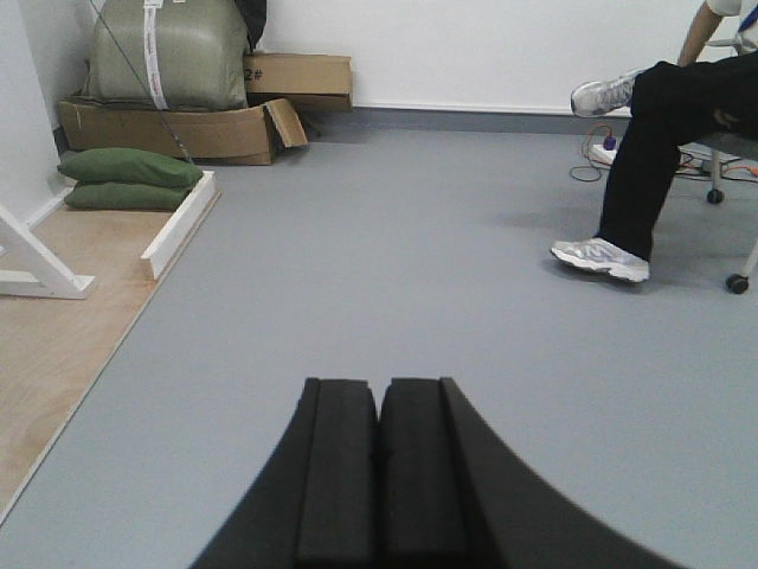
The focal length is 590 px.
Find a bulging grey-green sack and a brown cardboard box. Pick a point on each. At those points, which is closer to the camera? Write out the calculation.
Bulging grey-green sack: at (201, 34), depth ≈ 237.5 cm
Brown cardboard box: at (316, 82), depth ≈ 266.0 cm
Depths: 237.5 < 266.0
Closer: bulging grey-green sack
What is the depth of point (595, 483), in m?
1.202
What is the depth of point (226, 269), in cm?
186.4
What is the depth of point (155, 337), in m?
1.569
